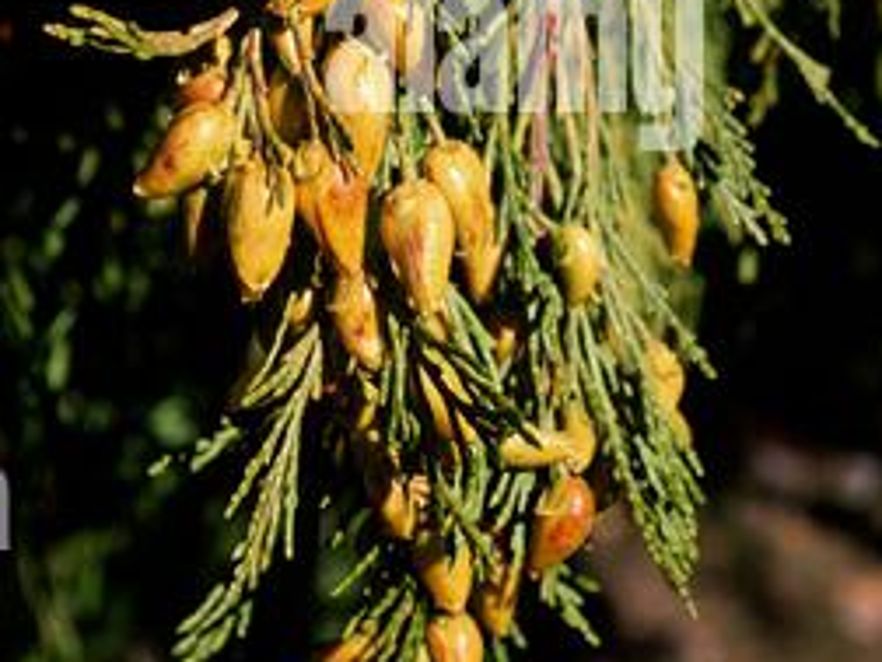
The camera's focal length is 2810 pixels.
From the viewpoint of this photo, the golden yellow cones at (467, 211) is 43.4 centimeters away.
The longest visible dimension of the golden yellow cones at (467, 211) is 2.5 centimeters.
